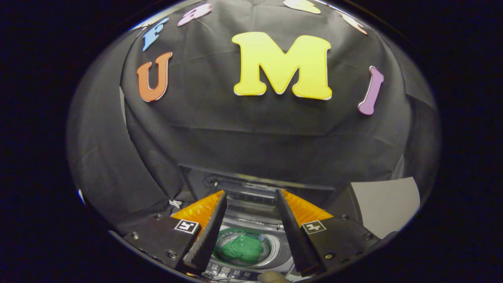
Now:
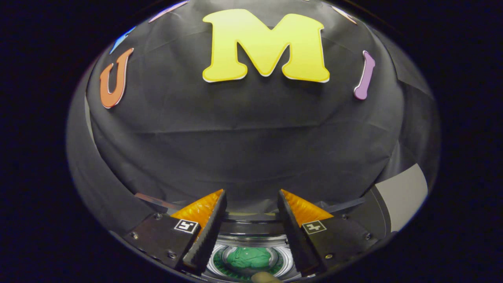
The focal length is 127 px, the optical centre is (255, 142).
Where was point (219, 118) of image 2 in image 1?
[243, 123]
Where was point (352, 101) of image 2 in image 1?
[357, 115]
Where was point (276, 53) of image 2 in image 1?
[288, 75]
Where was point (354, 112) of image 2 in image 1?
[360, 126]
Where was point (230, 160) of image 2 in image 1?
[247, 157]
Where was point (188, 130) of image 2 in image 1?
[217, 129]
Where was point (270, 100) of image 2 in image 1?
[283, 112]
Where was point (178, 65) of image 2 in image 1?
[213, 77]
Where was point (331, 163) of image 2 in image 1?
[334, 171]
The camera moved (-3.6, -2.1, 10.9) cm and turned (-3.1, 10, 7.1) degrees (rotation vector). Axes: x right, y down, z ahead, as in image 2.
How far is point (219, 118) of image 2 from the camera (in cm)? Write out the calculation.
In image 1: (243, 123)
Lens distortion: small
With the camera's turn undone = (243, 123) rotated by (3.1, -10, -7.1) degrees = (217, 118)
Parallax in x = 217 − 219 = -2 px, too small to triangulate
Depth by eye ≈ 36.8 cm
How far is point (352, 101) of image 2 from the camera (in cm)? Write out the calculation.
In image 1: (357, 115)
Lens distortion: too large to triangulate
Depth by eye ≈ 35.0 cm
